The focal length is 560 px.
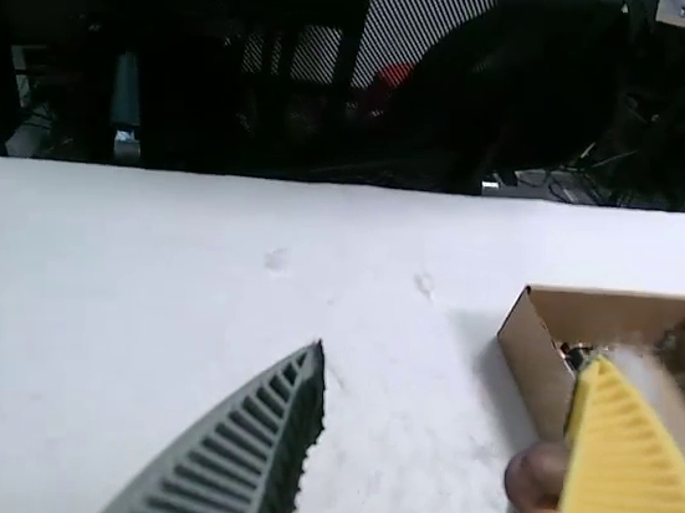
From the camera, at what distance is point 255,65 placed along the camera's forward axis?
0.544 metres

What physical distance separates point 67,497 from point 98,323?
0.337ft

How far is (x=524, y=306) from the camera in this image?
0.358m

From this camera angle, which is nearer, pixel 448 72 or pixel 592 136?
pixel 448 72

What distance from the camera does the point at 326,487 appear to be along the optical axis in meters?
0.280

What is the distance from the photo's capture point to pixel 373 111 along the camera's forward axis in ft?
2.002

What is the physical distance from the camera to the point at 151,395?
0.978 feet

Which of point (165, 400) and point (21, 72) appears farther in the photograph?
point (21, 72)

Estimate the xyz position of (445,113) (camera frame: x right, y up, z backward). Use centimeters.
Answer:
(11.9, 16.4, -64.5)

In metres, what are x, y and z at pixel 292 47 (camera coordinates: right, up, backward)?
(-0.046, 0.195, -0.534)

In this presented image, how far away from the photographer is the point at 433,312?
15.48 inches

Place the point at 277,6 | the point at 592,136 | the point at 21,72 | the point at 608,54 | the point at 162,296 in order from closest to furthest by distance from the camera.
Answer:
1. the point at 162,296
2. the point at 277,6
3. the point at 608,54
4. the point at 592,136
5. the point at 21,72

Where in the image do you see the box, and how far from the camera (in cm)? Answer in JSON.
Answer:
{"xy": [551, 347], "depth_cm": 32.6}

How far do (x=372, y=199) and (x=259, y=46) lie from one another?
0.183 meters

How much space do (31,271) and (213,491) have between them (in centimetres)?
30.9

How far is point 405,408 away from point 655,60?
1.988m

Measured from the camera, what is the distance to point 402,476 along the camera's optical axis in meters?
0.292

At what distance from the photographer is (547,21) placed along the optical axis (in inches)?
20.33
